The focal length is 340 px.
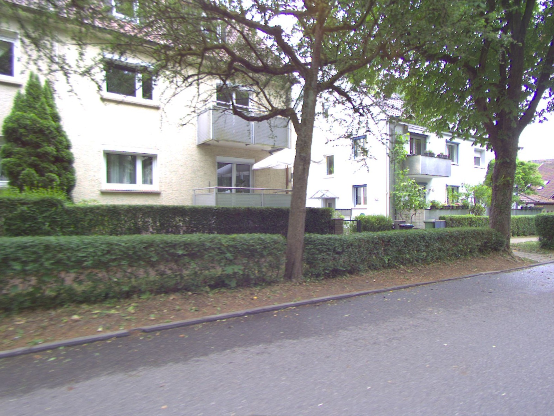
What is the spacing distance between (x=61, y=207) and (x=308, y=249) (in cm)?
568

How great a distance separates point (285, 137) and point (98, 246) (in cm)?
1000

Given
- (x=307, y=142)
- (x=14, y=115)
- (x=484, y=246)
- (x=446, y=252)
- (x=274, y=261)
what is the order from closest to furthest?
(x=274, y=261) → (x=307, y=142) → (x=14, y=115) → (x=446, y=252) → (x=484, y=246)

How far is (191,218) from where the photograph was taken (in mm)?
9485

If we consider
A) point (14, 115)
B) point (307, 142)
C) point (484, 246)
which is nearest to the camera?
point (307, 142)

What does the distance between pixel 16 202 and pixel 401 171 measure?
1832 centimetres

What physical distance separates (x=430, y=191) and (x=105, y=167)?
19.4 metres

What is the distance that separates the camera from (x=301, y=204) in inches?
274

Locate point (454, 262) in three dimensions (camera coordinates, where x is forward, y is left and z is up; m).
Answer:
(9.97, -5.06, -1.51)

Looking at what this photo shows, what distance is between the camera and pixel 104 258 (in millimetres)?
4832

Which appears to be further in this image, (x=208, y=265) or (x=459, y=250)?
(x=459, y=250)

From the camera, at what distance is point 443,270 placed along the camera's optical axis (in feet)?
29.5

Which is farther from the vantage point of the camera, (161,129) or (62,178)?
(161,129)

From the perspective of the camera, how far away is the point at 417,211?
18929mm

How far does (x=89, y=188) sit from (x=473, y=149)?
87.7 feet

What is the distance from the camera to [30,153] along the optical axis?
876 centimetres

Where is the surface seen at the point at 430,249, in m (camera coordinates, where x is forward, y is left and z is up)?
(9.93, -4.36, -1.13)

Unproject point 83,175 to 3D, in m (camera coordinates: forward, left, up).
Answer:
(10.50, 6.11, 0.97)

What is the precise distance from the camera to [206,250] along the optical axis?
18.4ft

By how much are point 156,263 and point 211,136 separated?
23.4 feet

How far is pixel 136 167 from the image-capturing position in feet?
38.2

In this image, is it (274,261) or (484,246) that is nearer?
(274,261)

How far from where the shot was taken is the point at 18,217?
712 cm
